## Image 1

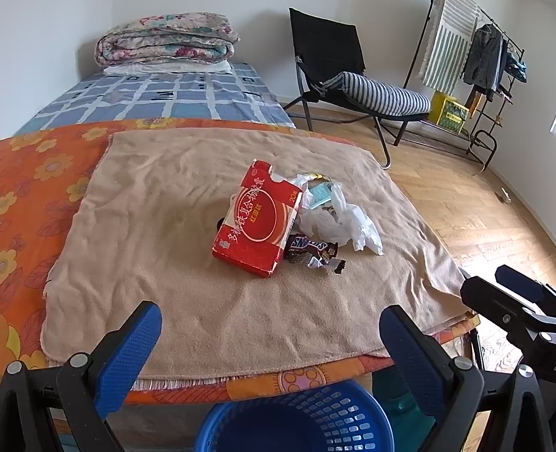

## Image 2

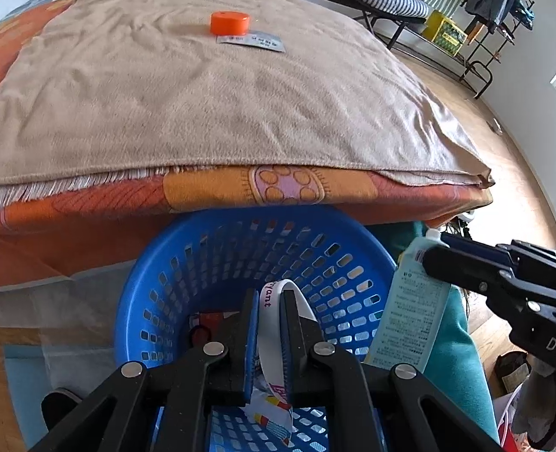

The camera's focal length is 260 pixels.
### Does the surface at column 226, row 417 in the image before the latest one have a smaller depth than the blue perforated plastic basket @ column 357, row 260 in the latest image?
no

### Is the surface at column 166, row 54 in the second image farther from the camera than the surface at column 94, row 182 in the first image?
no

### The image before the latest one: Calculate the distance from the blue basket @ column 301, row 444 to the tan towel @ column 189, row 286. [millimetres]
414 millimeters

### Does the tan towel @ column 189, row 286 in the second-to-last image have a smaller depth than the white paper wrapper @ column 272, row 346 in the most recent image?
no

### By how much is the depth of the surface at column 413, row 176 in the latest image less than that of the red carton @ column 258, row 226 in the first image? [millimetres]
97 millimeters

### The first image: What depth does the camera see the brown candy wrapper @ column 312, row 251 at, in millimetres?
337 millimeters

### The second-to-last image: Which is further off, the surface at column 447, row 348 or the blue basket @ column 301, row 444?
the surface at column 447, row 348

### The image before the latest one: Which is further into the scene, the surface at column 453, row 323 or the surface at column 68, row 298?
the surface at column 453, row 323

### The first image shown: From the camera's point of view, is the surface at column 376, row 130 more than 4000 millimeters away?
no

